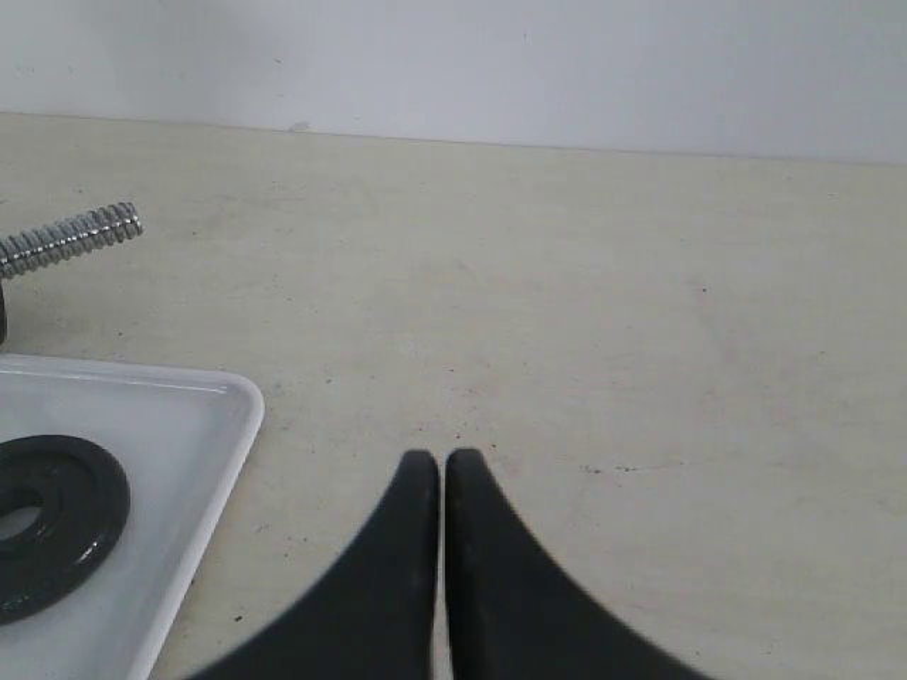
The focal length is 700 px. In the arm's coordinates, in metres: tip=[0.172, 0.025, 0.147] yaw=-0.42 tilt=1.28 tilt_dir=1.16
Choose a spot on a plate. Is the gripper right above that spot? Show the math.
Plate: at (44, 520)
Where the gripper would land: below the picture
Offset right in the picture: about -0.170 m
Offset up in the picture: about 0.107 m
Picture right, in the arm's axes = (cos(yaw), sin(yaw)) = (cos(-0.42), sin(-0.42)) = (0.913, -0.408)
Picture up, in the arm's axes = (-sin(yaw), cos(yaw)) = (0.408, 0.913)
Move = offset right * picture right + offset up * picture up = -0.170 * (0.913, -0.408) + 0.107 * (0.408, 0.913) = (-0.112, 0.167) m
Goal = tip + move = (0.172, 0.025) + (-0.112, 0.167) = (0.060, 0.192) m
Distance to move = sqrt((-0.112)^2 + 0.167^2) = 0.201 m
Lined up (within 0.02 m)? 0.201 >= 0.02, so no
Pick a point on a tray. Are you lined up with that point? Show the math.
Tray: at (199, 469)
Where the gripper would land: below the picture
Offset right in the picture: about -0.121 m
Offset up in the picture: about 0.149 m
Picture right, in the arm's axes = (cos(yaw), sin(yaw)) = (cos(-0.42), sin(-0.42)) = (0.913, -0.408)
Picture up, in the arm's axes = (-sin(yaw), cos(yaw)) = (0.408, 0.913)
Move = offset right * picture right + offset up * picture up = -0.121 * (0.913, -0.408) + 0.149 * (0.408, 0.913) = (-0.050, 0.185) m
Goal = tip + move = (0.172, 0.025) + (-0.050, 0.185) = (0.122, 0.210) m
Distance to move = sqrt((-0.050)^2 + 0.185^2) = 0.192 m
Lined up (within 0.02 m)? 0.192 >= 0.02, so no
